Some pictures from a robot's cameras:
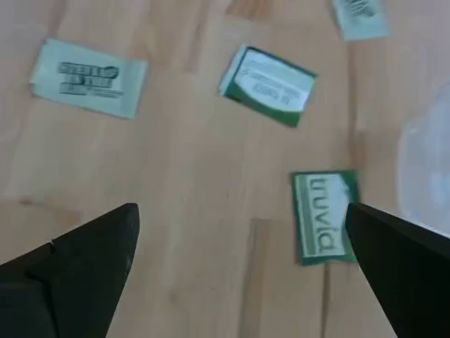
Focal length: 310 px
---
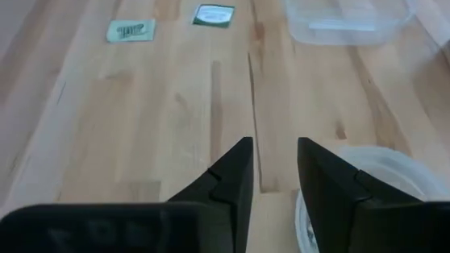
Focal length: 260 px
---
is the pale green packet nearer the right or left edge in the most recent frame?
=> Left.
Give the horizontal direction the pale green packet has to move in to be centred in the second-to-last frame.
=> Right.
